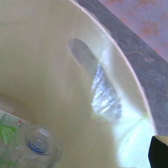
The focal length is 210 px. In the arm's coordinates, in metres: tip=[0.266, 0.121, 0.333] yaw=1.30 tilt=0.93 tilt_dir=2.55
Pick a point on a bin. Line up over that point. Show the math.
Bin: pixel (0, 38)
Spot straight below the gripper: (2, 156)
Offset right in the picture ≈ -0.027 m
Offset up in the picture ≈ 0.121 m
Picture right, in the arm's axes = (cos(yaw), sin(yaw)) = (cos(1.30), sin(1.30)) = (0.267, 0.964)
Picture up, in the arm's axes = (-sin(yaw), cos(yaw)) = (-0.964, 0.267)
Move = offset right × picture right + offset up × picture up = -0.027 × (0.267, 0.964) + 0.121 × (-0.964, 0.267) = (-0.124, 0.006) m
New position = tip + move = (0.266, 0.121) + (-0.124, 0.006) = (0.142, 0.127) m
Length of the move = √((-0.124)² + 0.006²) = 0.124 m
Lined up to begin with (within 0.02 m)? 0.124 ≥ 0.02, so no
